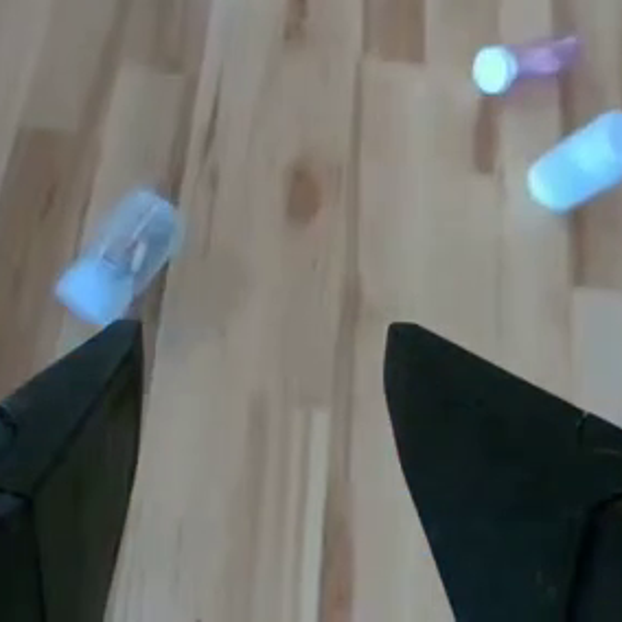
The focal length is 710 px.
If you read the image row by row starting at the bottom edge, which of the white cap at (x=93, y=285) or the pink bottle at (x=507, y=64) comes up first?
the white cap

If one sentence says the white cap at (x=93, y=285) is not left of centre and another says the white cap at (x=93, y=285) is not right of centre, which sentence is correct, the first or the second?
the second

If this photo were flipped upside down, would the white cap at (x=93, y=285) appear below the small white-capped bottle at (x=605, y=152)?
no

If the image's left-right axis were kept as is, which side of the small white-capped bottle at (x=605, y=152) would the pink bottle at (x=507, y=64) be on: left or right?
left

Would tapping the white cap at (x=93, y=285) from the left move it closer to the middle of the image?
yes

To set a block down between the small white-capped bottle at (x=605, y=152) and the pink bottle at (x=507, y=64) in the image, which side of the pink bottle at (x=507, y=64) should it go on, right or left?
right

